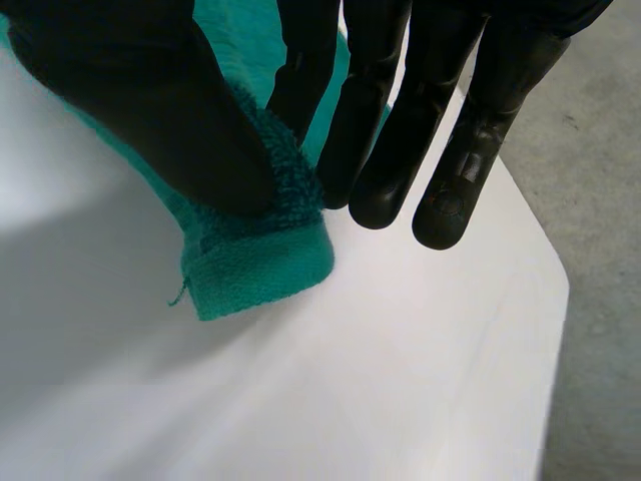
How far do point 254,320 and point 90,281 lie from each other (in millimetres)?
105

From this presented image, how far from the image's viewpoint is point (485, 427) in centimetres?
35.0

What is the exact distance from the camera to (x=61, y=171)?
235mm

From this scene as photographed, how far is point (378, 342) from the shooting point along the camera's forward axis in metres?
0.32

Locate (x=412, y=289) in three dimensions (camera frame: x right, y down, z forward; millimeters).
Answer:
(90, 49, 375)

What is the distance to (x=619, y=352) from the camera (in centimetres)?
65.6

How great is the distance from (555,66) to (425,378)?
49.1cm

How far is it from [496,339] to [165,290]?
344 mm

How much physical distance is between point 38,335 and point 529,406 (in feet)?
1.44

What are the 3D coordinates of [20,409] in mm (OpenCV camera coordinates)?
(-147, 85, 193)

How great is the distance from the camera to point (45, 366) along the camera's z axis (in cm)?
20.4

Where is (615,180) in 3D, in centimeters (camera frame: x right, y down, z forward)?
(43.5, -8.2, 56.9)

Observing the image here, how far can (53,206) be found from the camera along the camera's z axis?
0.23m

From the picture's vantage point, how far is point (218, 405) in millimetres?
243

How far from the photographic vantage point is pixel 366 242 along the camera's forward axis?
0.37 m

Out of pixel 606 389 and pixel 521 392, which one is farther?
pixel 606 389

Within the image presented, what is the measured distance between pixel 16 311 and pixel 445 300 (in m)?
0.35

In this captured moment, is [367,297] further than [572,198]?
No

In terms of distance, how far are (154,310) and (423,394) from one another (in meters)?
0.22

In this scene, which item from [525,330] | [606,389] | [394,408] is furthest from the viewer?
[606,389]

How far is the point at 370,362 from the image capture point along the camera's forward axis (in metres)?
0.31

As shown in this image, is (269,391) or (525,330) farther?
(525,330)

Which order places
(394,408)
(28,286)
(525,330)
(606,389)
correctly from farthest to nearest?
(606,389) > (525,330) > (394,408) > (28,286)
